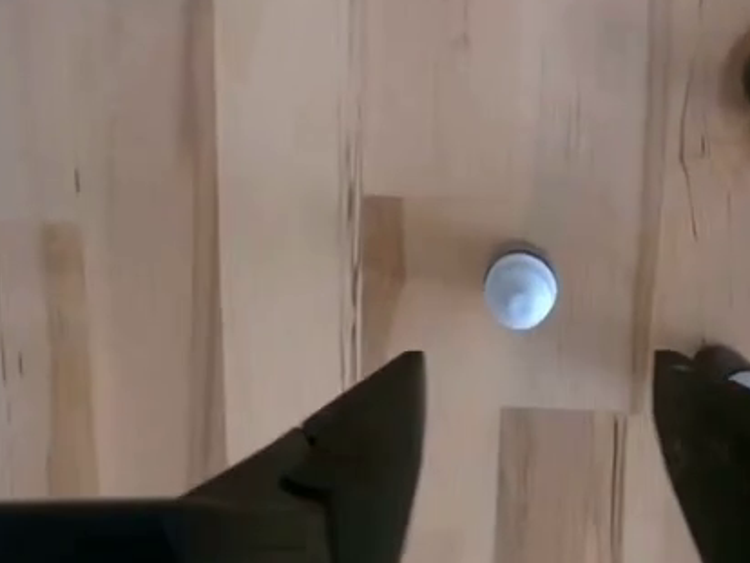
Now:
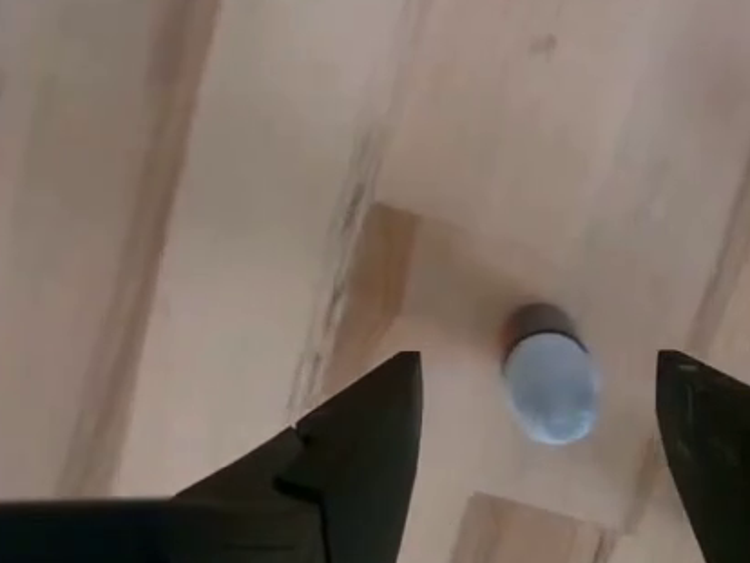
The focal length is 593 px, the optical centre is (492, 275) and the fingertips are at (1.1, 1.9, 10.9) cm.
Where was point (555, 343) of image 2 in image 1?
[520, 262]
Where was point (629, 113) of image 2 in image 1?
[541, 76]
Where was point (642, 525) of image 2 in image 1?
[645, 403]
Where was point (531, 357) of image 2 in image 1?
[503, 277]
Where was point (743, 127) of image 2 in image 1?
[636, 60]
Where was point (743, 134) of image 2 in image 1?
[636, 66]
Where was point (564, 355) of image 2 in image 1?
[530, 271]
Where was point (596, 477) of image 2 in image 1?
[598, 371]
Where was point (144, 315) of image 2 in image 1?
[218, 333]
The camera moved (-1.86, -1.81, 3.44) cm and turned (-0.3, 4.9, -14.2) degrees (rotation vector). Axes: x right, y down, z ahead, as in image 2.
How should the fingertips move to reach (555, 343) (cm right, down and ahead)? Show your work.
Match in image 1: (520, 262)
Lens distortion: small
With the camera's turn undone = (520, 262) rotated by (0.3, -4.9, 14.2) degrees = (472, 260)
Shift in x = 472 − 555 = -83 px
Pixels from centre = 472 − 492 = -20 px
Depth = (focal length × move right − pixels from centre × move ahead) / shift = (593 × (-1.86) − (-20) × 3.44) / (-83) = (-1102.98 − (-68.8)) / (-83) = -1034.18 / (-83) = 12.5 cm
Right of the camera = (x − centre x) × depth / focal length = (555 − 492) × 12.5 / 593 = 1.3 cm
Down from the camera = (y − centre y) × depth / focal length = (343 − 275) × 12.5 / 593 = 1.4 cm
Offset = (right, down, depth) − fingertips = (1.3, 1.4, 12.5) − (1.1, 1.9, 10.9) = (0.2, -0.5, 1.6) cm
Would closing now pinch that exact spot? no
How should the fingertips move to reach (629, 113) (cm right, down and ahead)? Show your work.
Match in image 1: (541, 76)
Lens distortion: small
With the camera's turn undone = (541, 76) rotated by (0.3, -4.9, 14.2) degrees = (538, 86)
Shift in x = 538 − 629 = -91 px
Pixels from centre = 538 − 492 = 46 px
Depth = (focal length × move right − pixels from centre × move ahead) / shift = (593 × (-1.86) − 46 × 3.44) / (-91) = (-1102.98 − 158.24) / (-91) = -1261.22 / (-91) = 13.9 cm
Right of the camera = (x − centre x) × depth / focal length = (629 − 492) × 13.9 / 593 = 3.2 cm
Down from the camera = (y − centre y) × depth / focal length = (113 − 275) × 13.9 / 593 = -3.8 cm
Offset = (right, down, depth) − fingertips = (3.2, -3.8, 13.9) − (1.1, 1.9, 10.9) = (2.1, -5.7, 3.0) cm
Would closing now pinch that exact spot? no
